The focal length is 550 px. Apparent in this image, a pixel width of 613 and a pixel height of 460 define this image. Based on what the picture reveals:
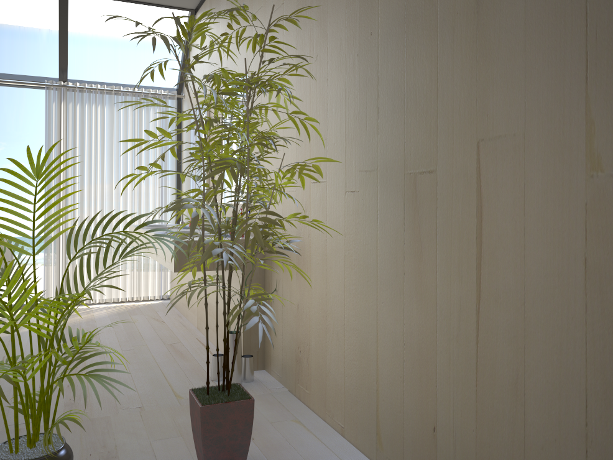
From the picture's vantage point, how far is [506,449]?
150 cm

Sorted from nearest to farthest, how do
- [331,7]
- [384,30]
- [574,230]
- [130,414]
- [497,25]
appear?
[574,230]
[497,25]
[384,30]
[331,7]
[130,414]

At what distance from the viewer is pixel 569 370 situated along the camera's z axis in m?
1.31

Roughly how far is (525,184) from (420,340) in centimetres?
68

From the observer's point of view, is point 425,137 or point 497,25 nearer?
point 497,25

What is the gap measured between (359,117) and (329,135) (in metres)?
0.28

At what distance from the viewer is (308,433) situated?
241 cm

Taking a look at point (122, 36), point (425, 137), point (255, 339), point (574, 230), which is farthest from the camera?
point (122, 36)

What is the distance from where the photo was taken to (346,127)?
90.7 inches

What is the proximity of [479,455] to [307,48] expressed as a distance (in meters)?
1.93

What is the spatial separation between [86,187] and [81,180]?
0.08 m

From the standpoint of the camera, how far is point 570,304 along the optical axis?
4.26 feet

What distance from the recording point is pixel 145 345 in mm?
3835

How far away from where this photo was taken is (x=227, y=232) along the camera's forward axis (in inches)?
80.5

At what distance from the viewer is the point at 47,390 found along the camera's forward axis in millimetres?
1762

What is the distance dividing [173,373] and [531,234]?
241cm

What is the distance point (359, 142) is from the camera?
86.7 inches

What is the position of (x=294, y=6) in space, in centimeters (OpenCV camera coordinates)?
(-6, -116, 281)

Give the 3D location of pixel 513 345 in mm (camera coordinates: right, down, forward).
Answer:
(545, 303, 1470)

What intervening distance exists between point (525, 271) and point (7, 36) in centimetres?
1573

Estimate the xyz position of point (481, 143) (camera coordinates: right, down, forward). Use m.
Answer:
(0.50, -0.25, 1.56)

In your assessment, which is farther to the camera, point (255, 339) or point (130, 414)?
point (255, 339)

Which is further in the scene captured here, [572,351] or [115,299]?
[115,299]
